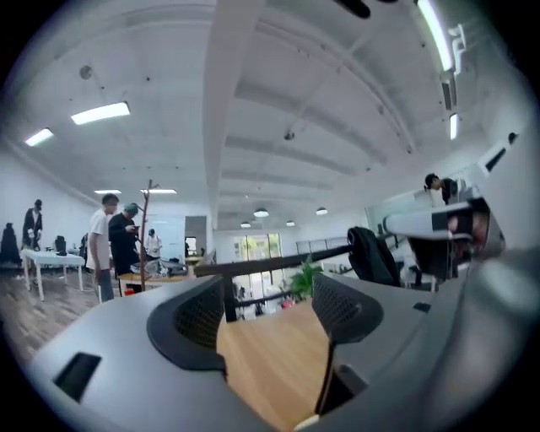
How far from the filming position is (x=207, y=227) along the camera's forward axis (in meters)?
5.293

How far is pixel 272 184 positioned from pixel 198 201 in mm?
3420

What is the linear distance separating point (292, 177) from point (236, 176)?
7.891 feet

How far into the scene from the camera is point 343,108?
2.170 meters

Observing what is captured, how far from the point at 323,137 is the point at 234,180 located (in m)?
3.619

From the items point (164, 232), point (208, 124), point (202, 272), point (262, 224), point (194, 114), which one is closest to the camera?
point (202, 272)

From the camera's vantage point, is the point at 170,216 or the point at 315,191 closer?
the point at 170,216

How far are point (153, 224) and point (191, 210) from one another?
5.490 feet

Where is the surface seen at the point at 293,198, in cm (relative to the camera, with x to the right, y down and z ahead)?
(145.6, -95.9, 763.1)

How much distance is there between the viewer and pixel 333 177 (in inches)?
222.18

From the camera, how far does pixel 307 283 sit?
1.550 ft

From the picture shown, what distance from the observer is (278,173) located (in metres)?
5.043

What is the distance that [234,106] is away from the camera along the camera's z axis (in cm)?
217.4

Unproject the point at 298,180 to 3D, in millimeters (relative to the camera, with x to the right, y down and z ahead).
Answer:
(1346, -1595, 5724)

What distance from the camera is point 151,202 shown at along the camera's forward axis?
4203mm

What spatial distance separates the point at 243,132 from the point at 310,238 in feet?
22.595

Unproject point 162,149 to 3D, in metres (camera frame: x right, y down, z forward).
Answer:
(-3.068, -1.863, 2.794)

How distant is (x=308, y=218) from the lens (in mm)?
8077

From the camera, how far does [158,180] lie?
13.771ft

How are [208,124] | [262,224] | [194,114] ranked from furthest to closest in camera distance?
1. [262,224]
2. [194,114]
3. [208,124]

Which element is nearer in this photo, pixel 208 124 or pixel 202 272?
pixel 202 272

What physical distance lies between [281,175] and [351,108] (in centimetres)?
351.7
